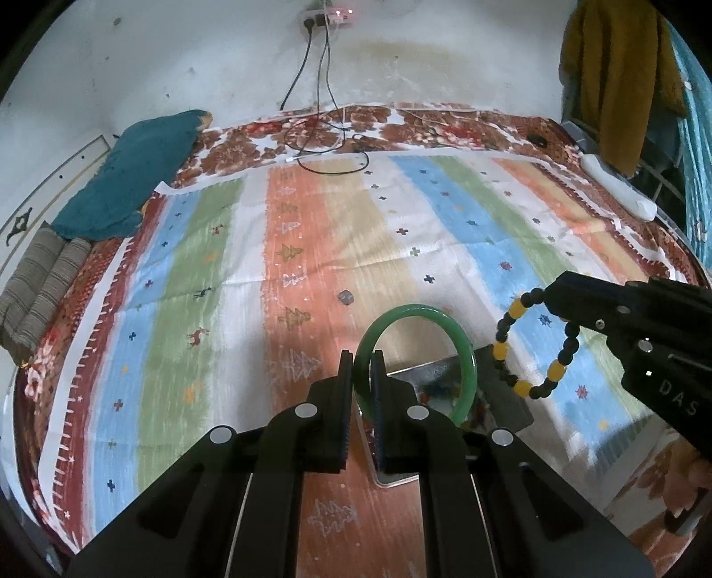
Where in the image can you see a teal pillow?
[133,177]

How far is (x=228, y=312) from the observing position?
33.5cm

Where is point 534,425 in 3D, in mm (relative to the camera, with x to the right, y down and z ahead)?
(190, 144, 230)

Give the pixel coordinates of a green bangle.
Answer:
(463,351)

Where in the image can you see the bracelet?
[511,313]

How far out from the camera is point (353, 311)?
0.344m

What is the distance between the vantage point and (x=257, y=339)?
1.009 feet

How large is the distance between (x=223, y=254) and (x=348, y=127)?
2.085 ft

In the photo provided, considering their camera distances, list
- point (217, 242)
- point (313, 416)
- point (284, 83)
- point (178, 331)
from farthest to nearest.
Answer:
1. point (284, 83)
2. point (217, 242)
3. point (178, 331)
4. point (313, 416)

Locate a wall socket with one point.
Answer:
(327, 17)

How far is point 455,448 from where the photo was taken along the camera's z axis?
2.43 inches

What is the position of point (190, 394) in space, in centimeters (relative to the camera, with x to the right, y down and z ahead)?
(-19.7, 11.7, 25.6)

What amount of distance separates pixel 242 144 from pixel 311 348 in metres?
0.757

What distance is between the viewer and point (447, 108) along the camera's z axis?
0.870m

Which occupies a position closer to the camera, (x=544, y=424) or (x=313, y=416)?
(x=313, y=416)

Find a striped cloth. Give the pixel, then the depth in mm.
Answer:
[311,248], 423 mm

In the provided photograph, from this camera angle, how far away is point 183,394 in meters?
0.255

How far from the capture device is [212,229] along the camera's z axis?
1.522 feet

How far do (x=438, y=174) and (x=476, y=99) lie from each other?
66.1 cm

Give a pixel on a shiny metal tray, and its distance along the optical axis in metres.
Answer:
[511, 400], 0.197 metres

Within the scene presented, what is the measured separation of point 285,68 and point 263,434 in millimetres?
1070

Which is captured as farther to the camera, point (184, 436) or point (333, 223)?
point (333, 223)

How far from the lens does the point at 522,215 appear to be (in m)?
0.507
